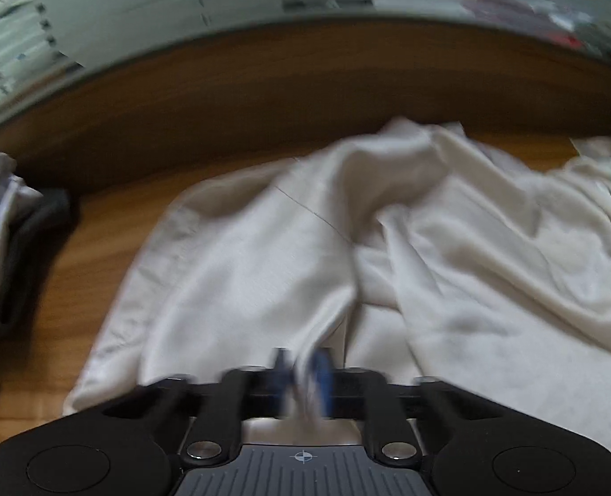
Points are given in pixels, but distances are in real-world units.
### how far is it pixel (444, 121) to pixel (521, 364)
about 0.250 meters

### What is the depth value of pixel (521, 364)?
about 0.139 meters

### What's the range from the camera to pixel (444, 121)?
about 0.301 meters

### I'd like the distance from the camera to pixel (216, 362).
about 0.147 meters

### How far from the camera would you say pixel (380, 51) is?
about 0.247 meters

### From the camera, how far is pixel (142, 181)?
about 0.272 meters

### what is distance between pixel (174, 406) and pixel (142, 181)
about 0.250 meters

